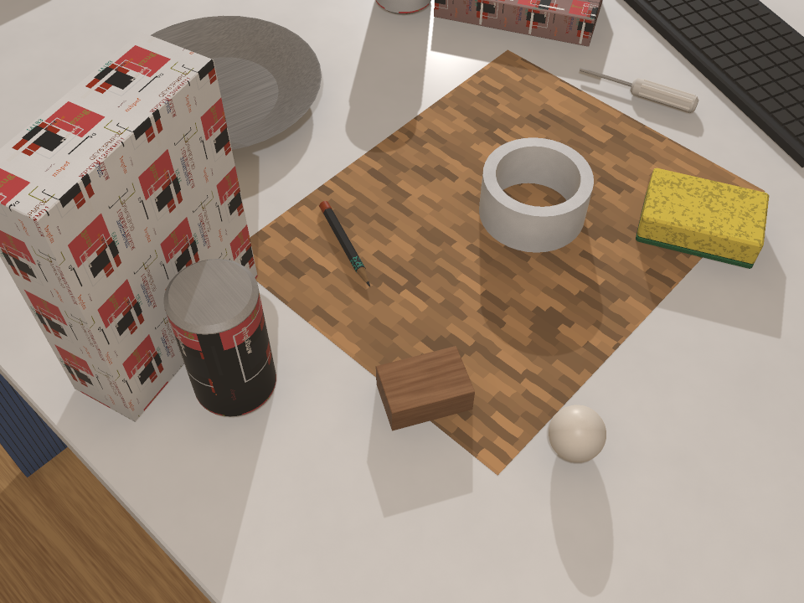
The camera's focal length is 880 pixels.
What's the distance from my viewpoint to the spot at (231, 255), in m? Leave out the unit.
0.717
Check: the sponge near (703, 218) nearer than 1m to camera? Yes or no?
Yes
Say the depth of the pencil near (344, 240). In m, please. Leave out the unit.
0.788
